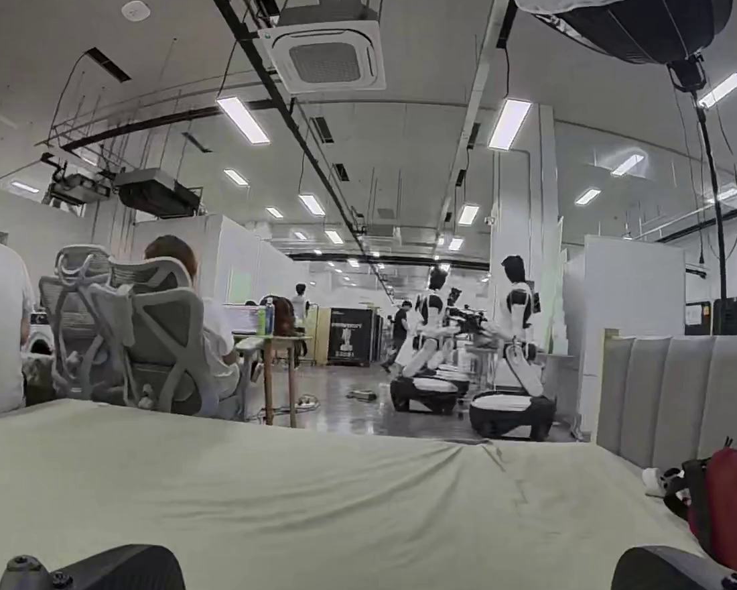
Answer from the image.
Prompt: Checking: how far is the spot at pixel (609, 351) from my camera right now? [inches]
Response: 37.3 inches

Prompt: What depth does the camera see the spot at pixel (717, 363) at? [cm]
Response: 52.7 centimeters

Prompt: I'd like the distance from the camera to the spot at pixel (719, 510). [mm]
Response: 331 millimeters

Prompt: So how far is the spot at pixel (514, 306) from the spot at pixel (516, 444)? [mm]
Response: 1992 millimeters

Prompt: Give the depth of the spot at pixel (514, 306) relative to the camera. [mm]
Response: 2789 millimeters

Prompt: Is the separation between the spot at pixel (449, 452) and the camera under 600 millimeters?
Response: no

